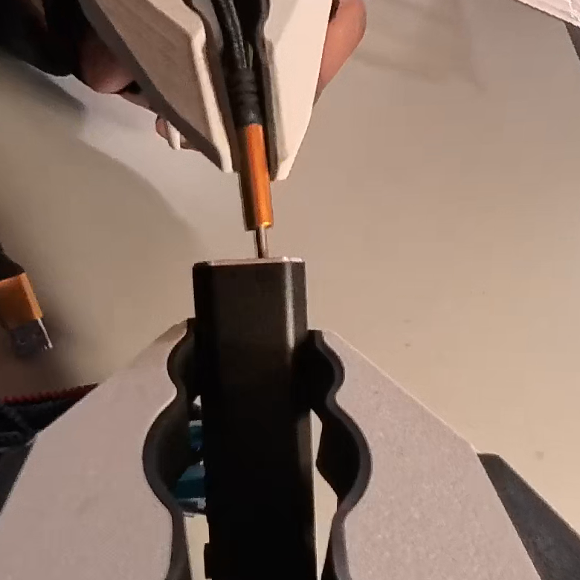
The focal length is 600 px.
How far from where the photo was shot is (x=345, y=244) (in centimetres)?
32.2

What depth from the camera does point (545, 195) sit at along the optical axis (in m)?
0.42

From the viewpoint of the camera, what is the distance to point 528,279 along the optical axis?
367 mm

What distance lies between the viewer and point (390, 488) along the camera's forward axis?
0.09m

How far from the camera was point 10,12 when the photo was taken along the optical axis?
267mm

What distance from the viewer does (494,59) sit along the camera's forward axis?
1.600 ft

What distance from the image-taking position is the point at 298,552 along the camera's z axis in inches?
4.75
